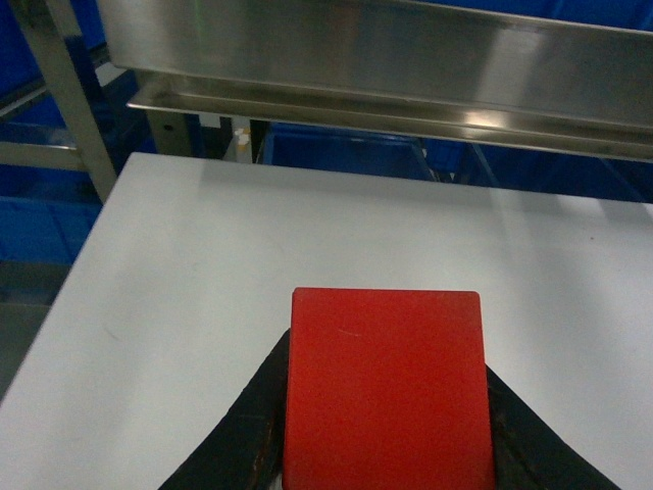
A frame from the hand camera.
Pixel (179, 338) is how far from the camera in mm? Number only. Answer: 314
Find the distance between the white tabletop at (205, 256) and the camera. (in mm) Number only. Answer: 362
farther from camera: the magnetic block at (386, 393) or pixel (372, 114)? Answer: pixel (372, 114)
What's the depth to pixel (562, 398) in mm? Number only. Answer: 312
